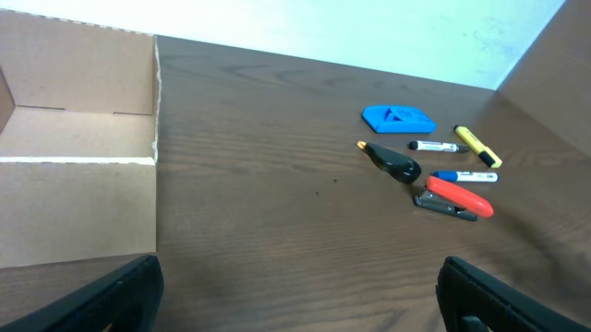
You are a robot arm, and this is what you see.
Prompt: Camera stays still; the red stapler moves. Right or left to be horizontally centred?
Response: left

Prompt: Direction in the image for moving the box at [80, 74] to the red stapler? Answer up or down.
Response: down

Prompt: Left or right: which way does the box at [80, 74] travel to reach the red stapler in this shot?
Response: right

